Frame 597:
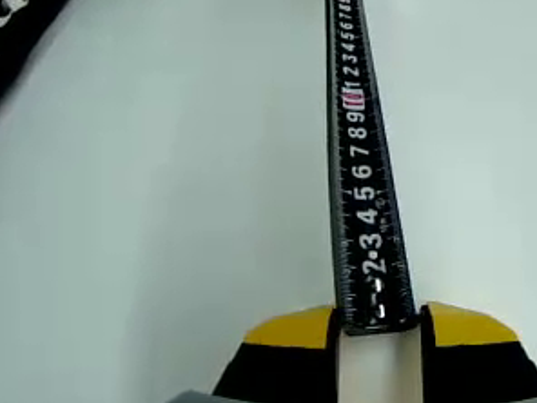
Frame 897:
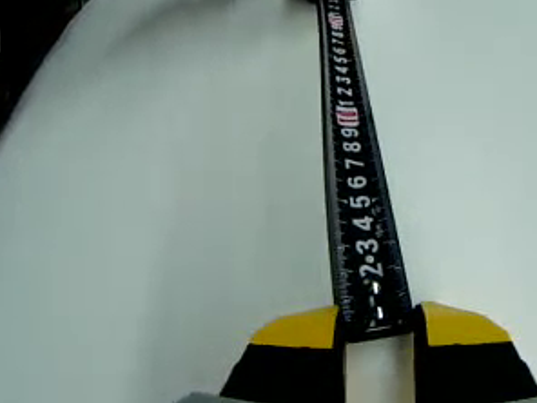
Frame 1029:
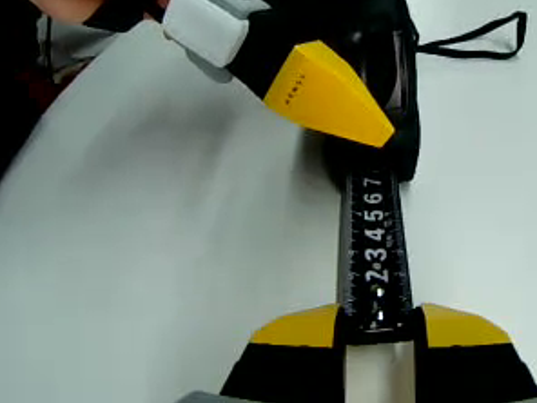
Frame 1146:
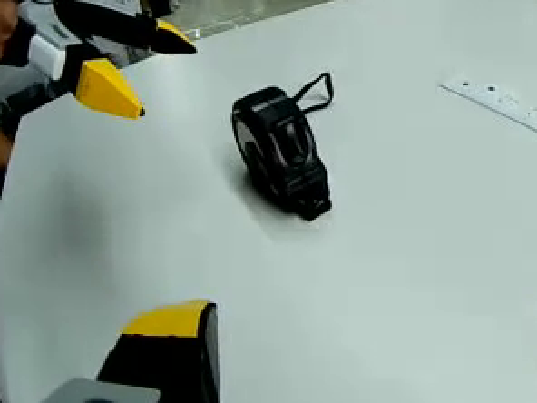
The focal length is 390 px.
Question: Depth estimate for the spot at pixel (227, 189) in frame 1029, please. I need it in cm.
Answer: 20.7 cm.

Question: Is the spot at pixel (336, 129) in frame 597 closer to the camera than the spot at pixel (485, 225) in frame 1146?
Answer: Yes.

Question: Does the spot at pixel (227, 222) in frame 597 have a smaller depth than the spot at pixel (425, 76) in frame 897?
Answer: Yes.

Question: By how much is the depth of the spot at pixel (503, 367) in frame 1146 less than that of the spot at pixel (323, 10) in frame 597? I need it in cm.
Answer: 3.8 cm.

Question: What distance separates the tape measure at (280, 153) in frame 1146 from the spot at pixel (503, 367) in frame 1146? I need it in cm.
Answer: 21.4 cm.

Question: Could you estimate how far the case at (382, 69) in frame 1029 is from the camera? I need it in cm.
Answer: 14.5 cm.

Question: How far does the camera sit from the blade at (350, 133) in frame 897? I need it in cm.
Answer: 16.9 cm.

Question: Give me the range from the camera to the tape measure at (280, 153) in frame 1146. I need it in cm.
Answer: 28.8 cm.

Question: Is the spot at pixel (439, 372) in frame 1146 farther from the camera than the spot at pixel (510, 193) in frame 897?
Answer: Yes.

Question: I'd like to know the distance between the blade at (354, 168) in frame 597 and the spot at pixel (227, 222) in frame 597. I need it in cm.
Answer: 5.8 cm.

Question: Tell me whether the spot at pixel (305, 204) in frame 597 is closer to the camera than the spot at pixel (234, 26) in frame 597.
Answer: Yes.

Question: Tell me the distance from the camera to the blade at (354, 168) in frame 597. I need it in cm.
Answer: 15.0 cm.

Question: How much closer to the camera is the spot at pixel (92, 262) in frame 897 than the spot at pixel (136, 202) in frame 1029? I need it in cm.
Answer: 4.1 cm.

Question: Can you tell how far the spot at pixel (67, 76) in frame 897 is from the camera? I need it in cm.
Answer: 30.1 cm.

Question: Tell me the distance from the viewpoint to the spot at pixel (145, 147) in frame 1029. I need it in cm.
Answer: 25.3 cm.

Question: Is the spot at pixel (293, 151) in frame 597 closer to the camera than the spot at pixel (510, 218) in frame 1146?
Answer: Yes.

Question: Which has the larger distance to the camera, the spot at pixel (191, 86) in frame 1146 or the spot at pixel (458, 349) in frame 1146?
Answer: The spot at pixel (191, 86) in frame 1146.

